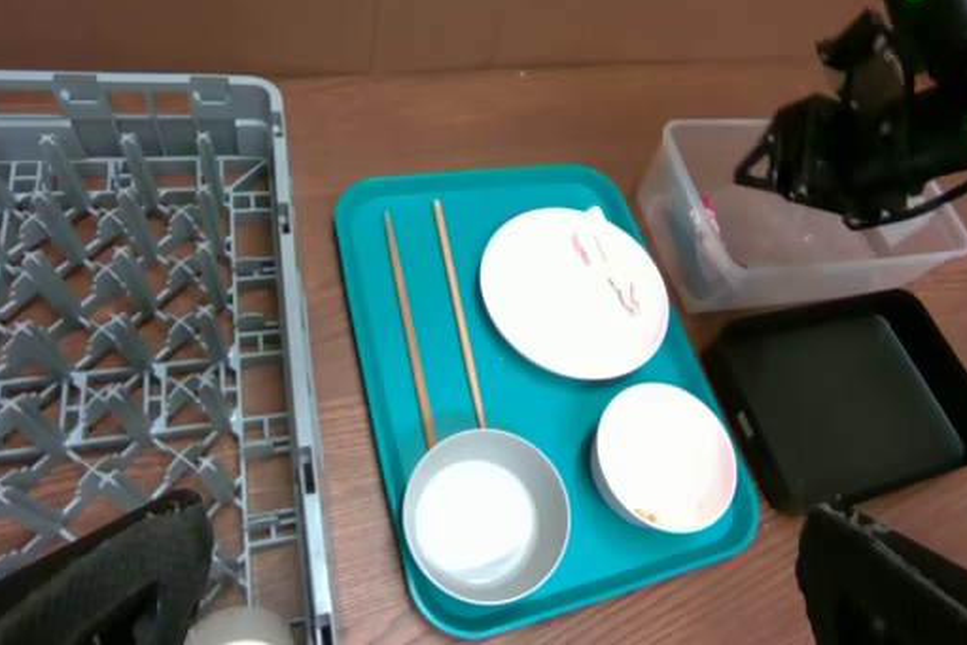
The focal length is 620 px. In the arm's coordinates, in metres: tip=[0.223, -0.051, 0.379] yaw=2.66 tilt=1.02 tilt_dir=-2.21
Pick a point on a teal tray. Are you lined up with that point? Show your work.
Teal tray: at (625, 557)
Spot straight below the gripper: (365, 640)
Gap right in the picture ≈ 0.195 m
Gap up in the picture ≈ 0.063 m
Picture right, in the arm's axes = (cos(yaw), sin(yaw)) = (cos(2.66), sin(2.66)) = (-0.886, 0.463)
Picture up, in the arm's axes = (-sin(yaw), cos(yaw)) = (-0.463, -0.886)
Move = gap right · picture right + gap up · picture up = 0.195 · (-0.886, 0.463) + 0.063 · (-0.463, -0.886) = (-0.202, 0.034) m
Goal = tip + move = (0.223, -0.051) + (-0.202, 0.034) = (0.021, -0.017) m
Distance to move = √((-0.202)² + 0.034²) = 0.205 m
Lined up (within 0.02 m)? 0.205 ≥ 0.02, so no
